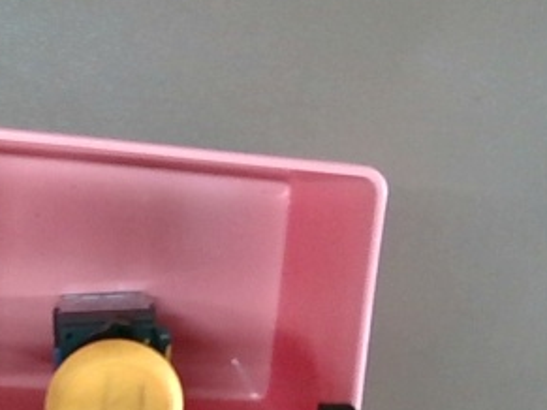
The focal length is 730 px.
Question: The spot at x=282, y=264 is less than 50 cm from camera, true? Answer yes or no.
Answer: Yes.

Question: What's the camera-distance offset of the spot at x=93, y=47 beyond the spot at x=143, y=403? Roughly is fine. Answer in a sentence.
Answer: The offset in depth of the spot at x=93, y=47 relative to the spot at x=143, y=403 is 6 cm.

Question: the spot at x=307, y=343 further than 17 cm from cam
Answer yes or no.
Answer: Yes.

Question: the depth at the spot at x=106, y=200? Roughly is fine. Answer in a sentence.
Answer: Measured from the camera, the spot at x=106, y=200 is 28 cm away.

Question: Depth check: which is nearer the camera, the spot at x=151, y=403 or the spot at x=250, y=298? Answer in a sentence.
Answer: Of the spot at x=151, y=403 and the spot at x=250, y=298, the shallower in depth is the spot at x=151, y=403.

